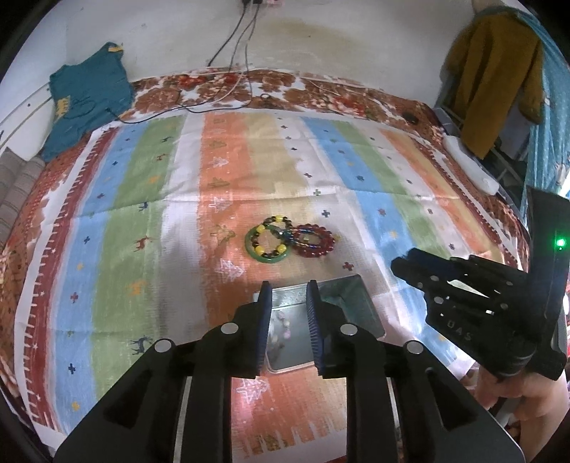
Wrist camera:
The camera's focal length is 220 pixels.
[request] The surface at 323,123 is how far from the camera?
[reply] It's 67.0 centimeters away.
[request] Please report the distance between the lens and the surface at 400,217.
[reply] 45.6 centimeters from the camera.
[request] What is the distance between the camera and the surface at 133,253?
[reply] It's about 28.1 centimeters away.
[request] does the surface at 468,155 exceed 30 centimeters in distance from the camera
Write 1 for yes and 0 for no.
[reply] 1
